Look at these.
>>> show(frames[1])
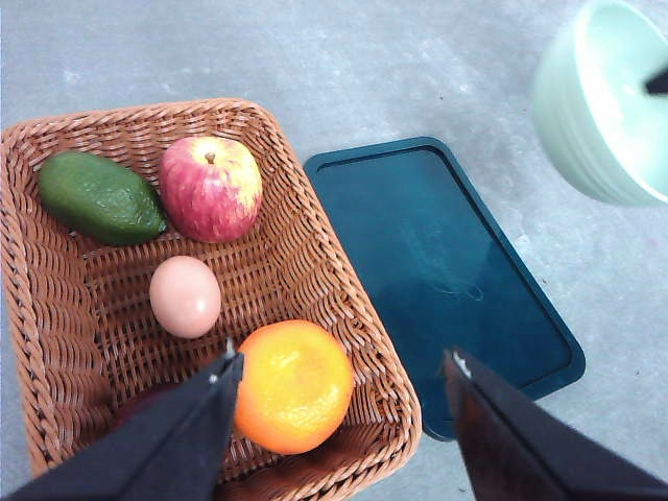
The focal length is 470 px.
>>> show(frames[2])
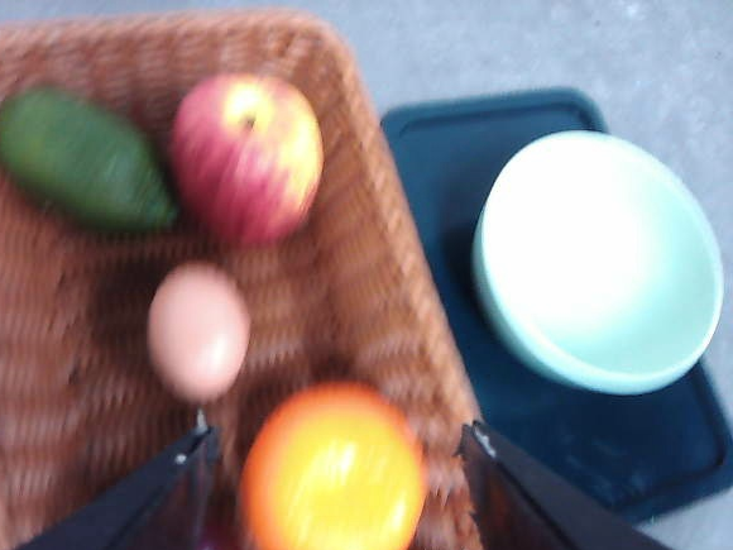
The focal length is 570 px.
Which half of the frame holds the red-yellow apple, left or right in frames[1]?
left
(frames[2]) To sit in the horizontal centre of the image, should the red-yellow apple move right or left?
right
